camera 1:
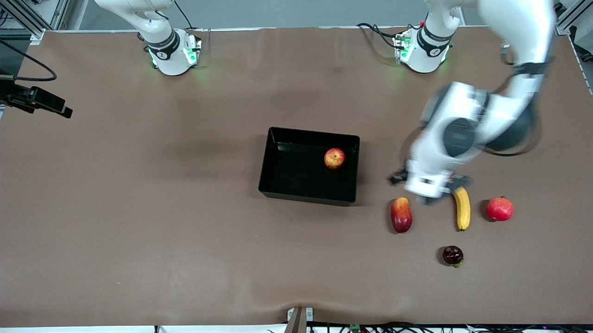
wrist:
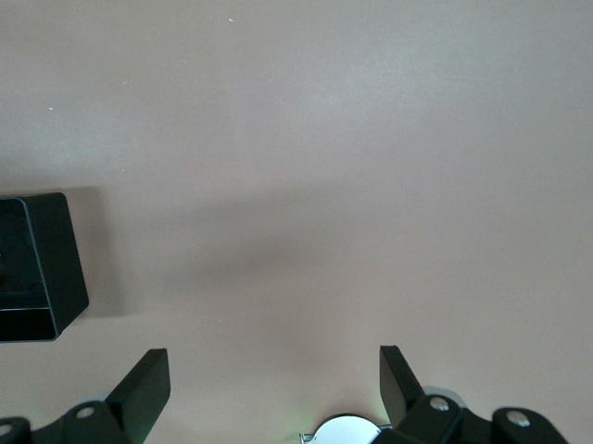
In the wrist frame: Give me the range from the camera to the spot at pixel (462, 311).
24.9in.
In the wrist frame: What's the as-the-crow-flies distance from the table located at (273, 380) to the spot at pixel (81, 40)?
26.5in.
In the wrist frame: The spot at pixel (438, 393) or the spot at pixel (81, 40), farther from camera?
The spot at pixel (438, 393).
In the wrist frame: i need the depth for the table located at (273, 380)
27.1in.
